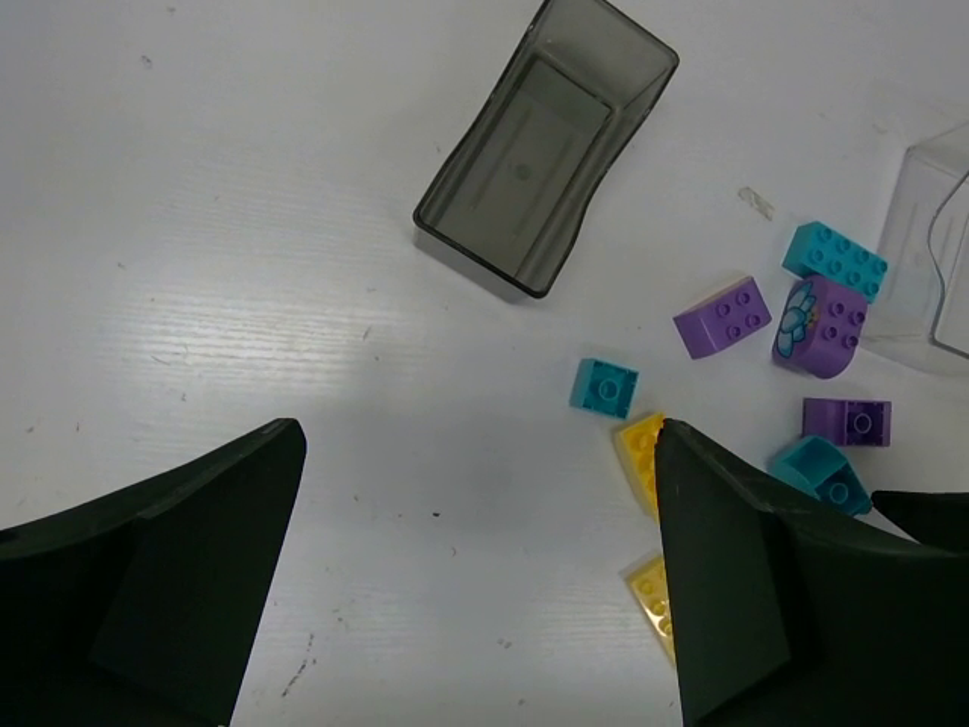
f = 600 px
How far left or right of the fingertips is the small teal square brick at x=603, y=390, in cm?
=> Best guess: 7.9 cm right.
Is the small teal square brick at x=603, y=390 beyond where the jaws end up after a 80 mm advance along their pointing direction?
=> Yes.
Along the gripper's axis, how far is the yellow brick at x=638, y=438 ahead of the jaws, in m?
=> Close to 0.121 m.
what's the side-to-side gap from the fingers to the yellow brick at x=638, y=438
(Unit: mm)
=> 101 mm right, more or less.
